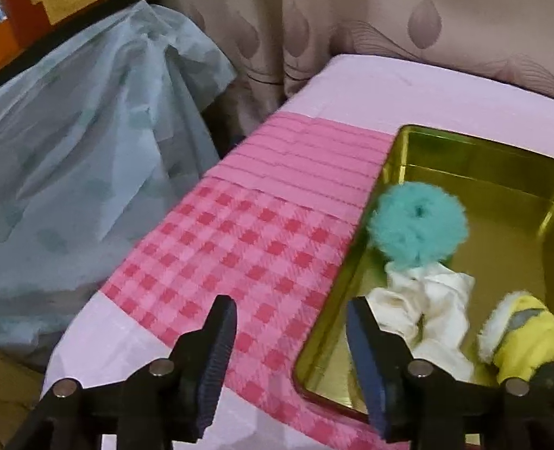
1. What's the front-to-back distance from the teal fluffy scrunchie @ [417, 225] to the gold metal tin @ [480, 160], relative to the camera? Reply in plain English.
The extra depth of the gold metal tin @ [480, 160] over the teal fluffy scrunchie @ [417, 225] is 37 mm.
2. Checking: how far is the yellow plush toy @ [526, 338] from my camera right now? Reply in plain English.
The yellow plush toy @ [526, 338] lies at roughly 144 mm from the camera.
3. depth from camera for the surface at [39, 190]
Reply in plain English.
From where the picture was taken, the surface at [39, 190] is about 541 mm away.
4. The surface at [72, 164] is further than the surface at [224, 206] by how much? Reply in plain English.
Depth-wise, the surface at [72, 164] exceeds the surface at [224, 206] by 270 mm.
